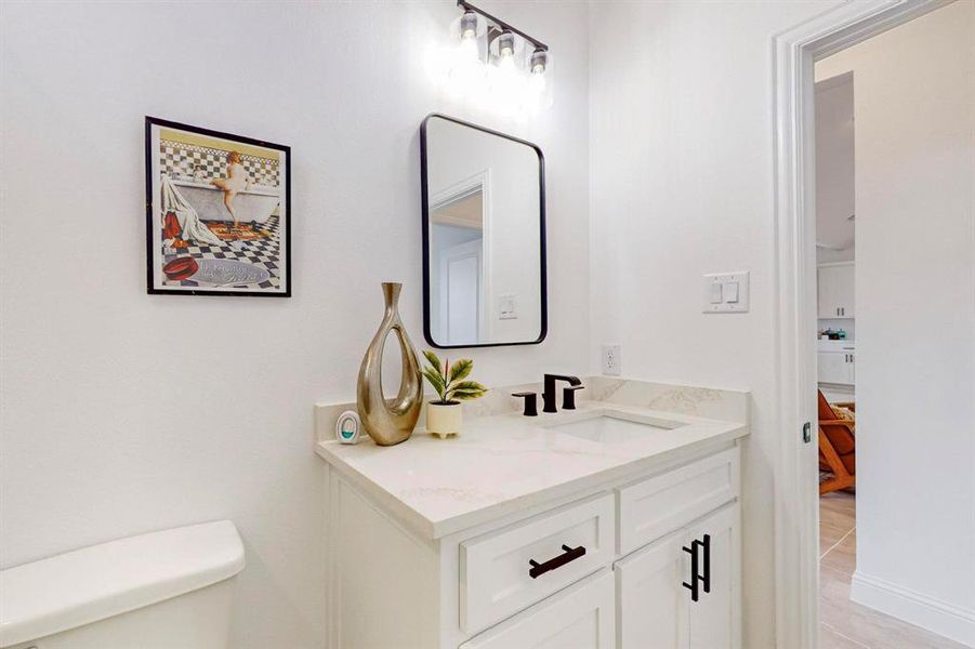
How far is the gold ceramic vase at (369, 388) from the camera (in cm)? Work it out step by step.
Endpoints: (390, 282), (390, 446)
True size: about 40.2 cm
Size in pixels = 446 - 282 = 164 px
Focal length: about 460 px
Depth = focal length * true size / size in pixels = 460 * 40.2 / 164 = 112.8 cm
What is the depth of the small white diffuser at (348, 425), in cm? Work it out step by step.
Endpoints: (348, 410), (348, 444)
True size: about 8.4 cm
Size in pixels = 444 - 410 = 34 px
Depth = focal length * true size / size in pixels = 460 * 8.4 / 34 = 113.6 cm
